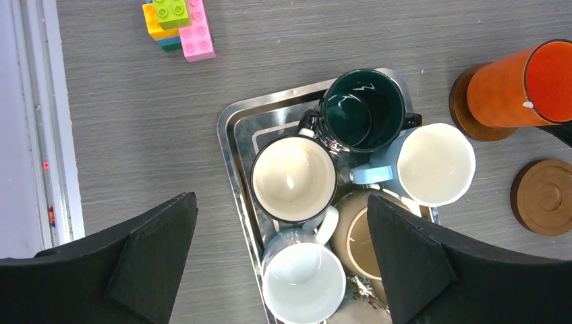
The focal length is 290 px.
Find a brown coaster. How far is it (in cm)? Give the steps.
Location: (541, 190)
Edge pixels: (541, 160), (541, 233)
Size in pixels = 233 - 160 = 73 px
Actual size ≈ 10.4 cm
Depth = focal length × actual size / size in pixels = 290 × 10.4 / 73 = 41.3 cm
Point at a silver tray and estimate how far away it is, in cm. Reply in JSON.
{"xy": [261, 118], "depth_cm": 38.2}
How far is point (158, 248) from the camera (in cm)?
10.5
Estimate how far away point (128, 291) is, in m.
0.085
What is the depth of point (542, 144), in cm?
42.0
